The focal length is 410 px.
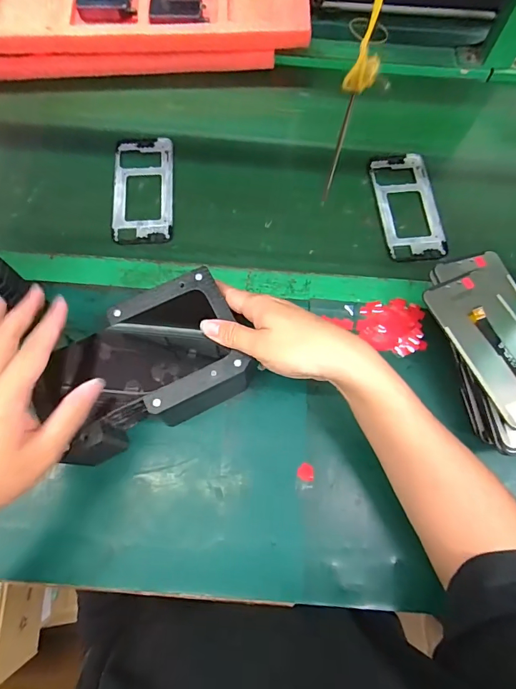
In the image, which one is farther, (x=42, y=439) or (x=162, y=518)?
(x=162, y=518)

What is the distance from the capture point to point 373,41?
2.013ft

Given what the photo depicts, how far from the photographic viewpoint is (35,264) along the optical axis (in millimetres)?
484

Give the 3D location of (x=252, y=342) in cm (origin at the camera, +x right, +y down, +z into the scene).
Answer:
(-0.5, -0.1, 34.2)

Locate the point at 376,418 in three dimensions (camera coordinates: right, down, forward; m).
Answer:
(0.093, 0.058, 0.323)

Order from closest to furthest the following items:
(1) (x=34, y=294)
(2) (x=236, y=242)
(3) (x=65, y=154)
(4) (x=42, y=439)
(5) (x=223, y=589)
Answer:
1. (4) (x=42, y=439)
2. (1) (x=34, y=294)
3. (5) (x=223, y=589)
4. (2) (x=236, y=242)
5. (3) (x=65, y=154)

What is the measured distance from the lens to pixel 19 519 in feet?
1.316

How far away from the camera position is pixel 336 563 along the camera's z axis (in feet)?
1.302

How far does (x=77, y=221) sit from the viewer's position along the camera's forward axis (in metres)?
0.526

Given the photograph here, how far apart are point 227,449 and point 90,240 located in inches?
12.13

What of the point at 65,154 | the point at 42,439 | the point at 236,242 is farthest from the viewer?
the point at 65,154

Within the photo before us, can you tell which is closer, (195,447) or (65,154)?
(195,447)

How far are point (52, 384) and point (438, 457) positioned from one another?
34.6 centimetres

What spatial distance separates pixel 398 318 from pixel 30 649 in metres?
0.837

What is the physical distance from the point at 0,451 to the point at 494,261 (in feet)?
1.600

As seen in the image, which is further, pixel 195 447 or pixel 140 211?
pixel 140 211

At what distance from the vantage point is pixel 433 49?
61.9 cm

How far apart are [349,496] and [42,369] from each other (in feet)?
1.015

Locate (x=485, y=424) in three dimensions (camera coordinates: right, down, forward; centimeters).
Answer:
(22.0, 7.7, 39.7)

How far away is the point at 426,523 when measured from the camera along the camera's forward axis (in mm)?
338

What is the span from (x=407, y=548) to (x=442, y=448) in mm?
143

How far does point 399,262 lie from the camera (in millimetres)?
510

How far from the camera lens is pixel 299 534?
0.406 m
